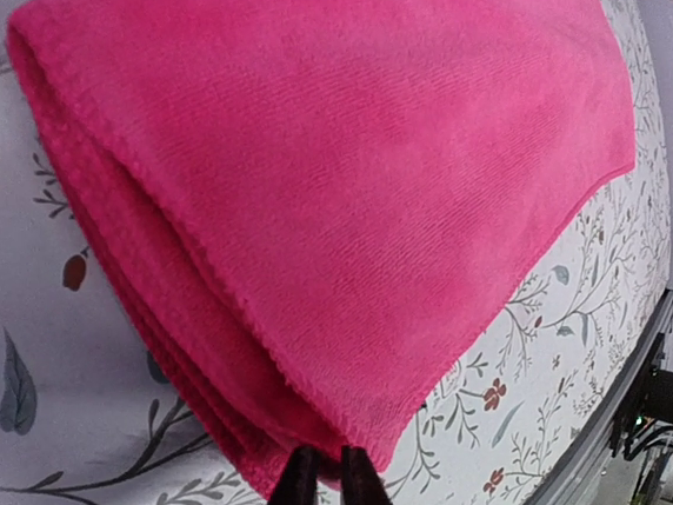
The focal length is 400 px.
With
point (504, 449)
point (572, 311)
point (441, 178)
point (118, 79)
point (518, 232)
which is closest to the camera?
point (118, 79)

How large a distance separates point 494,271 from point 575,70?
111 millimetres

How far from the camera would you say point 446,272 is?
0.122m

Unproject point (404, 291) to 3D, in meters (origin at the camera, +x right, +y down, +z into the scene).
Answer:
(0.019, 0.011, 0.114)

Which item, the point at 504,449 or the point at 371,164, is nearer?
the point at 371,164

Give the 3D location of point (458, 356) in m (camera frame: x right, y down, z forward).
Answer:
(0.043, 0.036, 0.134)

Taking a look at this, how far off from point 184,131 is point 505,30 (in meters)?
0.120

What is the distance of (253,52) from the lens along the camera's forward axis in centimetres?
7.9

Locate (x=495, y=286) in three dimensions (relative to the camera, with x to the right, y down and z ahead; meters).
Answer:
(0.059, 0.012, 0.140)

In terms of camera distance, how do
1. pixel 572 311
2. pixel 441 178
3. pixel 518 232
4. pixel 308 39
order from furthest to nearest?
pixel 572 311 > pixel 518 232 > pixel 441 178 > pixel 308 39

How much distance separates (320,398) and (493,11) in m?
0.143

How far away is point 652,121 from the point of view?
35.2cm

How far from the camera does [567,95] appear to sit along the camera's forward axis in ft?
0.511

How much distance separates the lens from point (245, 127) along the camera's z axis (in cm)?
8.2

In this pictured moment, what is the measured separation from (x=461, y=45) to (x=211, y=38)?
0.079 metres

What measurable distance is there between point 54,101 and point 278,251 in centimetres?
5.9

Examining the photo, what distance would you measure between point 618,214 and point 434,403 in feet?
0.785

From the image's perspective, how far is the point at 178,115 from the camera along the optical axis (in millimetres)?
73

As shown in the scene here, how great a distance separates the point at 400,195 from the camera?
0.364ft

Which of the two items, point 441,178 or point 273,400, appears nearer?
point 273,400

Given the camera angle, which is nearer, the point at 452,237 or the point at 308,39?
the point at 308,39

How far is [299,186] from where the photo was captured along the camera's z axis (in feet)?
0.302

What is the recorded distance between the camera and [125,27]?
0.202 ft
